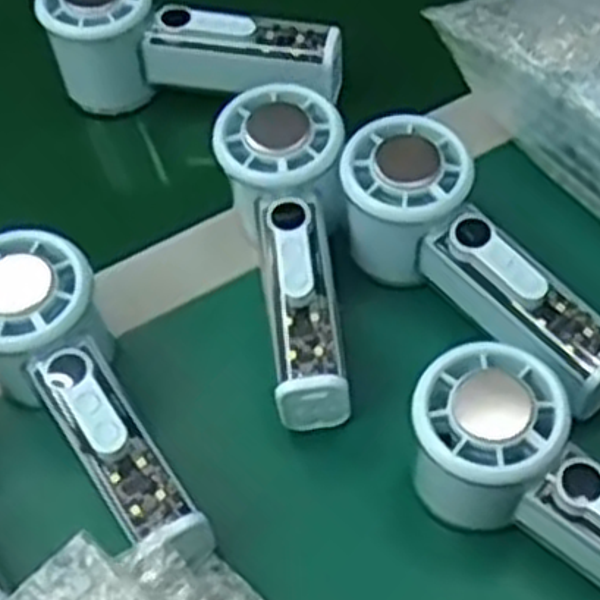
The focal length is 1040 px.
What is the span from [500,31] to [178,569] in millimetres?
287

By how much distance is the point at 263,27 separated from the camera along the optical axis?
555 mm

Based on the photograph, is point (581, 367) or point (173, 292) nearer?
point (581, 367)

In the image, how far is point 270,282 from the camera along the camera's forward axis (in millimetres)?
445

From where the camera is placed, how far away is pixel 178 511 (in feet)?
1.292

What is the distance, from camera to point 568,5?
0.494 metres

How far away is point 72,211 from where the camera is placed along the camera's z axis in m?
0.721

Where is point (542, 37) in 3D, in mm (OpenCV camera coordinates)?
(114, -123, 488)

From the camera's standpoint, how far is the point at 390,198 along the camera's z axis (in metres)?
0.445

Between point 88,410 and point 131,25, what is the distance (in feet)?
0.732

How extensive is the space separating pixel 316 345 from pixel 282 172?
8.0 cm

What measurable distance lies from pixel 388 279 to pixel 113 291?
134mm

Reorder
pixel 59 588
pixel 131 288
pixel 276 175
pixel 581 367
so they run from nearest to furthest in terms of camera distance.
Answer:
pixel 59 588 < pixel 581 367 < pixel 276 175 < pixel 131 288

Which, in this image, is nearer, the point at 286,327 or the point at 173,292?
the point at 286,327

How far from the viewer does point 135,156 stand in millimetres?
620

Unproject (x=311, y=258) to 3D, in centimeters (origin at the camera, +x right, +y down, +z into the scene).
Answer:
(0.5, -1.7, 44.5)

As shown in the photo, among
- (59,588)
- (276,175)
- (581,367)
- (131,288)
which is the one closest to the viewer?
(59,588)

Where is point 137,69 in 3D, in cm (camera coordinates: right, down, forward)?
(-8.4, -12.0, 56.3)

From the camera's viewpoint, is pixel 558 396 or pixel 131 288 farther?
pixel 131 288

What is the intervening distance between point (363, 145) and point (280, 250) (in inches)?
2.33

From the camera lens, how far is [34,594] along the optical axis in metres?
0.361

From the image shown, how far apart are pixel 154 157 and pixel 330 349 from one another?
0.783 ft

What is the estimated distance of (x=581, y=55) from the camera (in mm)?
476
